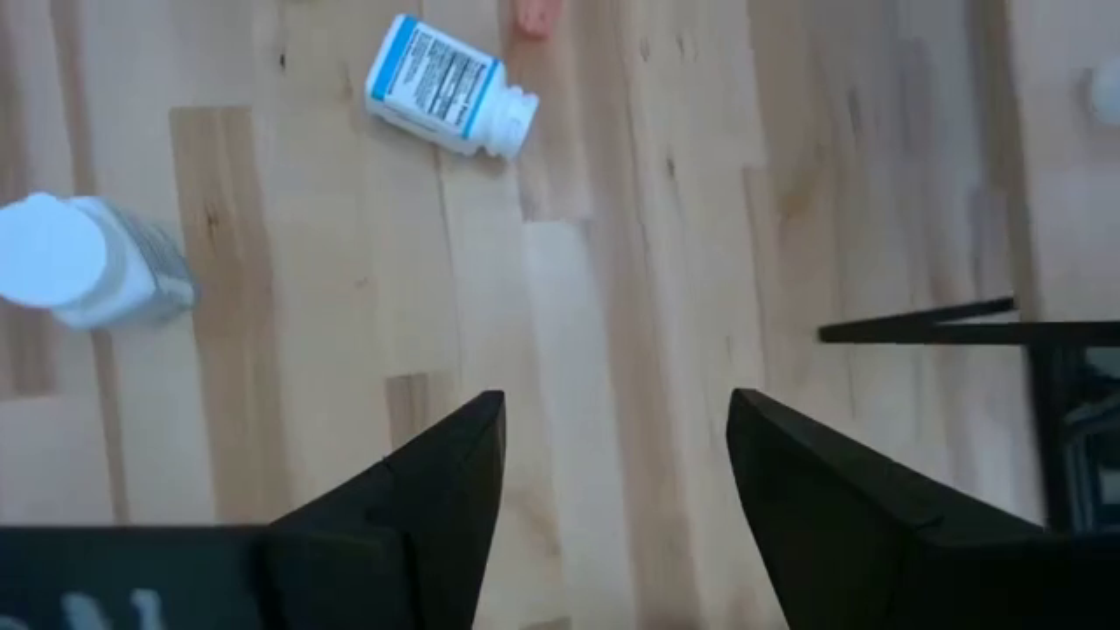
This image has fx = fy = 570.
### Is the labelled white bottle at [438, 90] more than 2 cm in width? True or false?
True.

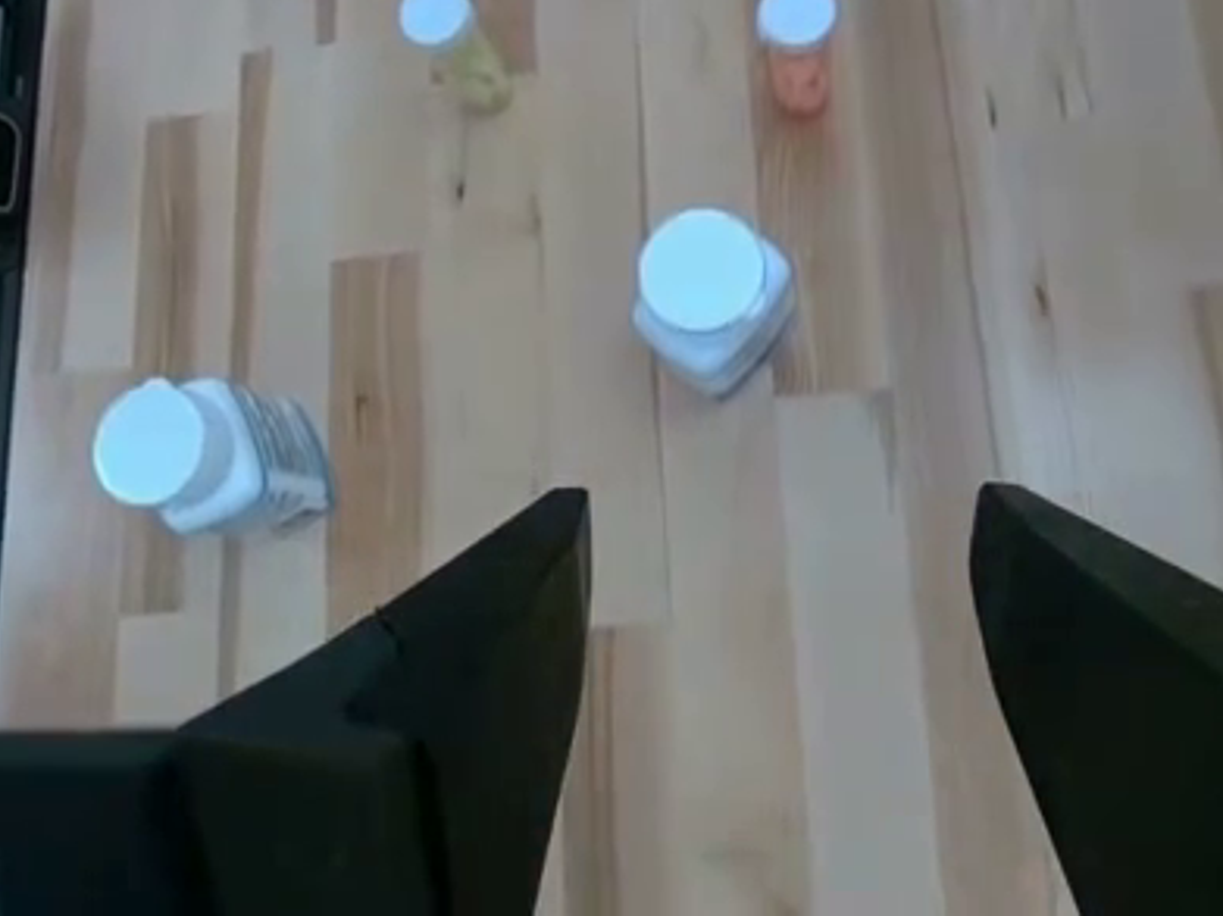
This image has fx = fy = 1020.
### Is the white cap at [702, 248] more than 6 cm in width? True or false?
False.

